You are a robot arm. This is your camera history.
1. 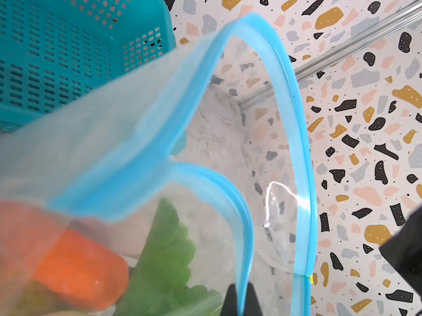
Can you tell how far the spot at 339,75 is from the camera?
61.8 cm.
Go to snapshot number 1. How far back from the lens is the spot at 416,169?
49.2 cm.
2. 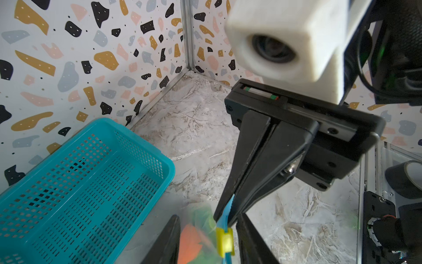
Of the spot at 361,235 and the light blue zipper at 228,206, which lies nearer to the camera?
The light blue zipper at 228,206.
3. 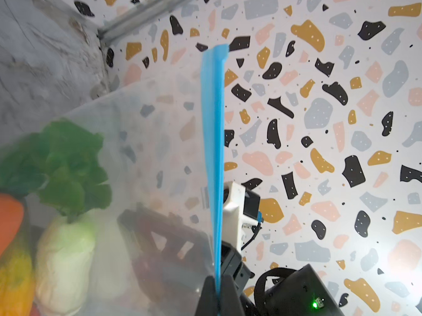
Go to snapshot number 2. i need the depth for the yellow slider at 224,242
8.8 cm.
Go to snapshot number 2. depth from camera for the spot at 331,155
10.1 cm.
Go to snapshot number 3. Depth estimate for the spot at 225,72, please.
49.2 cm.
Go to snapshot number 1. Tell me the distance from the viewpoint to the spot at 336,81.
62.2 cm.
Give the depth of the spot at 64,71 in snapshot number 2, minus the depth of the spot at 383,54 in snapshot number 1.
-23.0 cm.
